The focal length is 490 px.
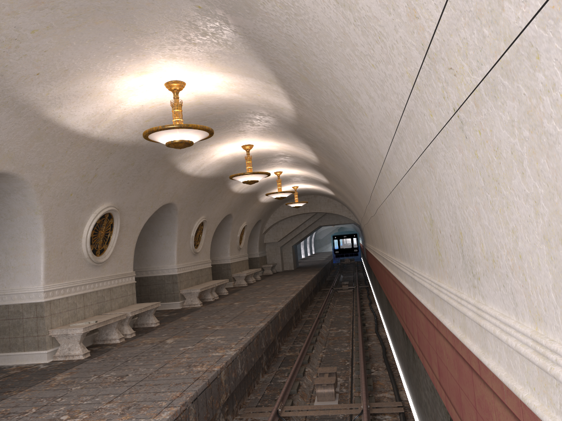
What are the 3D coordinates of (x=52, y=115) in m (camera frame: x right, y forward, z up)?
(-3.06, 6.52, 1.27)

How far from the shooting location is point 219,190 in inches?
599

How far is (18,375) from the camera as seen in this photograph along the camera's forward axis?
23.1 feet

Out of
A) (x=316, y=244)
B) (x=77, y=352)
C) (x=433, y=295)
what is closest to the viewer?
(x=433, y=295)

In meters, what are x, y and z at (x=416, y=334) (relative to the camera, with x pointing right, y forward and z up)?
(1.38, 4.94, -1.26)

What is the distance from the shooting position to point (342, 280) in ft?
103

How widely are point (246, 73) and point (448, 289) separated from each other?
171 inches

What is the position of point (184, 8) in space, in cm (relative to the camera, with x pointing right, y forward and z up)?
(-92, 461, 191)

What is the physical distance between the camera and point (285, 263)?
28.5 m

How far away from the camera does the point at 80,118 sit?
22.9 feet

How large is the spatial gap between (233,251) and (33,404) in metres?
14.9

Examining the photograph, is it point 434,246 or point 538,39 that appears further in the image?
point 434,246

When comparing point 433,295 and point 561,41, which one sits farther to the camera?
point 433,295

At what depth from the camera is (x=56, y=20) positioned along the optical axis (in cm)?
484

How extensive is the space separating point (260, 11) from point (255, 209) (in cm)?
1801

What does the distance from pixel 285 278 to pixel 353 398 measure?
13825 mm

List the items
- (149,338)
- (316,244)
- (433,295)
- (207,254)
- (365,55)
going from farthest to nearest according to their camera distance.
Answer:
1. (316,244)
2. (207,254)
3. (149,338)
4. (433,295)
5. (365,55)

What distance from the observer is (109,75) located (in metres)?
6.31

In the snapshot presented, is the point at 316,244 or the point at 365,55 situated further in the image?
the point at 316,244

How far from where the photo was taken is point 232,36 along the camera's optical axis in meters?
4.97

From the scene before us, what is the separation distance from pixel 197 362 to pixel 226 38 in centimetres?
440

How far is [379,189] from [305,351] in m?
6.18

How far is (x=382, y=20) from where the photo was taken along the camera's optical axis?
2.08m
